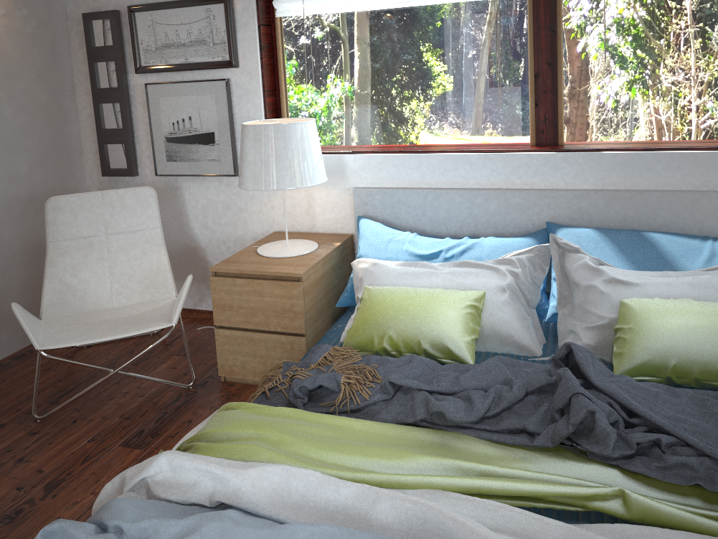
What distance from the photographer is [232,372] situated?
2.80 meters

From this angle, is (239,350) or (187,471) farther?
(239,350)

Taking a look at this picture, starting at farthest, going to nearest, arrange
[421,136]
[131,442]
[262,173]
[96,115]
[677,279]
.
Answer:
[96,115] > [421,136] > [262,173] > [131,442] > [677,279]

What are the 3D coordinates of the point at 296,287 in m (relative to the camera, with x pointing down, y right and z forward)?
(0.07, -0.25, 2.56)

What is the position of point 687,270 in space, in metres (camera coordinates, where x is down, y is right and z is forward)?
(0.00, 1.23, 2.39)

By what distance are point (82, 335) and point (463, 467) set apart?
1724mm

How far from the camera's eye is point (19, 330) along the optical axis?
327 cm

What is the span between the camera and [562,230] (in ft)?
8.59

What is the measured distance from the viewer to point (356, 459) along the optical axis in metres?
1.61

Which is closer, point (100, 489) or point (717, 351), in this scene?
point (717, 351)

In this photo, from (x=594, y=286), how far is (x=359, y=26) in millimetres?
1632

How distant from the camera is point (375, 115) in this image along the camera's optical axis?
302 centimetres

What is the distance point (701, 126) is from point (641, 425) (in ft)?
5.12

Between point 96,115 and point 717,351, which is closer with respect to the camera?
point 717,351

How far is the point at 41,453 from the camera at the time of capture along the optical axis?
2.41m

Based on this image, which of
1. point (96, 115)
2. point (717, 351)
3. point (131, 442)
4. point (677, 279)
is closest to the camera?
point (717, 351)

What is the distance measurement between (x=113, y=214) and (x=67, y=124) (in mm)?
778

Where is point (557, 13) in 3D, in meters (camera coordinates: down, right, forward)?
(-1.10, 0.87, 2.59)

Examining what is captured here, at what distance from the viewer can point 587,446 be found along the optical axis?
5.07 feet

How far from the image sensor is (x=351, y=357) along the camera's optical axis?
2147 millimetres

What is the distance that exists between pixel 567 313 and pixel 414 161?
1003mm

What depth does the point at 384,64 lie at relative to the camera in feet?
9.62

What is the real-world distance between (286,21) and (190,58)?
1.75ft
